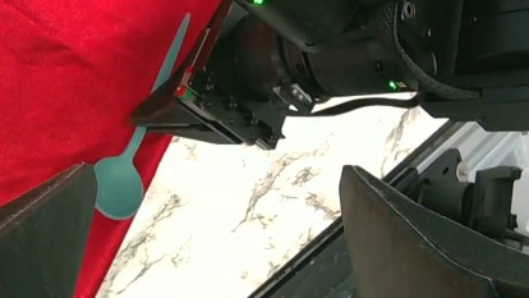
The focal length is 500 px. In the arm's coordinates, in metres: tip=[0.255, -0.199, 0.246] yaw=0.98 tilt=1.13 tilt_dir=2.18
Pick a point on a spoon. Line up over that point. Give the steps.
Spoon: pixel (128, 166)
Going straight down, the gripper lands at: (15, 176)
Gap right in the picture ~ 0.075 m
Gap up in the picture ~ 0.007 m
Picture right, in the arm's axes = (cos(yaw), sin(yaw)) = (cos(0.98), sin(0.98)) = (0.557, 0.830)
Picture up, in the arm's axes = (-sin(yaw), cos(yaw)) = (-0.830, 0.557)
Move = gap right * picture right + gap up * picture up = 0.075 * (0.557, 0.830) + 0.007 * (-0.830, 0.557) = (0.036, 0.066) m
Goal = tip + move = (0.255, -0.199) + (0.036, 0.066) = (0.291, -0.133) m
Distance to move = sqrt(0.036**2 + 0.066**2) = 0.075 m
Lined up already (within 0.02 m)? 0.075 >= 0.02, so no
